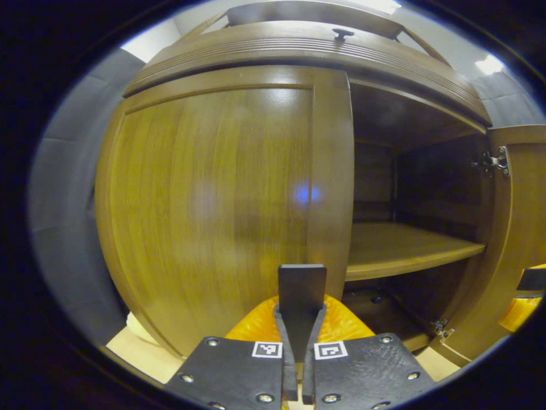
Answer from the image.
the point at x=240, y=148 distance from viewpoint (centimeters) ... 12.4
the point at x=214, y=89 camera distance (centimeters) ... 12.1
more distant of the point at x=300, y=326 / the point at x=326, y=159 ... point at x=326, y=159
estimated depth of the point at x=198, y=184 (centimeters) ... 12.8
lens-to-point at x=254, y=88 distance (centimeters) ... 11.9
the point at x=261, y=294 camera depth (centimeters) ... 12.9
